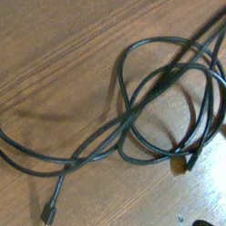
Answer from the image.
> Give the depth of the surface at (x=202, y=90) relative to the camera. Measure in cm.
The camera is 41.3 cm from the surface at (x=202, y=90).
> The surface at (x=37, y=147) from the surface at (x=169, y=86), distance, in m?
The distance is about 0.186 m.
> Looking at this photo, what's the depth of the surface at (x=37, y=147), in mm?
335 mm or so.
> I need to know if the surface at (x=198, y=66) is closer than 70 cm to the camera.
Yes.
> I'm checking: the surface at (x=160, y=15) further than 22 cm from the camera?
Yes.
